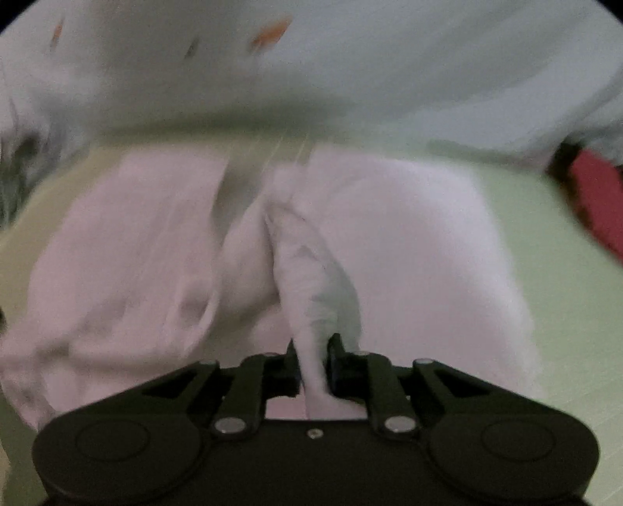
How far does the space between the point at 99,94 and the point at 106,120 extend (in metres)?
0.07

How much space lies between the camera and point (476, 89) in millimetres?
334

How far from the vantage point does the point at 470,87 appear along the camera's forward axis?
0.33 metres

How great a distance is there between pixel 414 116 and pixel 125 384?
49.6 centimetres

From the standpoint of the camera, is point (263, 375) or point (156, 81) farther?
point (156, 81)

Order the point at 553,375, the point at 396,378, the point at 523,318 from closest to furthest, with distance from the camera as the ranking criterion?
the point at 396,378 < the point at 553,375 < the point at 523,318

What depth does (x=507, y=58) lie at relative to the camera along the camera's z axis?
274 millimetres

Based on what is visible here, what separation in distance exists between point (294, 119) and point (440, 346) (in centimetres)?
39.1

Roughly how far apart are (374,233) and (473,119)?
298 mm

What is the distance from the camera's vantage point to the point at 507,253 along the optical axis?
290mm

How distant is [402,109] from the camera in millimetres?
388

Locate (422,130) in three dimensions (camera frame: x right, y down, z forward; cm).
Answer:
(17.1, -23.1, 41.6)

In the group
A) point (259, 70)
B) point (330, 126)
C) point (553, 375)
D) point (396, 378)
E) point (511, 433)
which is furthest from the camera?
point (330, 126)

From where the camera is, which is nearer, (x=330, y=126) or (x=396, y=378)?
(x=396, y=378)

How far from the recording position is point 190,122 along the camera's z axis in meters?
0.42

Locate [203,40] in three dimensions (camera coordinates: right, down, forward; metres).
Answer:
(-0.161, -0.323, 0.289)

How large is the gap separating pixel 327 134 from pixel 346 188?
0.15 m

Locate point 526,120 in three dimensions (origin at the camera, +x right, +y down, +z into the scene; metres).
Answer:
(0.354, -0.256, 0.351)

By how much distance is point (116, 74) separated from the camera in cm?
32.7

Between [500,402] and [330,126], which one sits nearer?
[500,402]

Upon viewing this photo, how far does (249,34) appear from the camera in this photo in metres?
0.29

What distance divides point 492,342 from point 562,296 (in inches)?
5.86

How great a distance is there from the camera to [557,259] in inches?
11.50
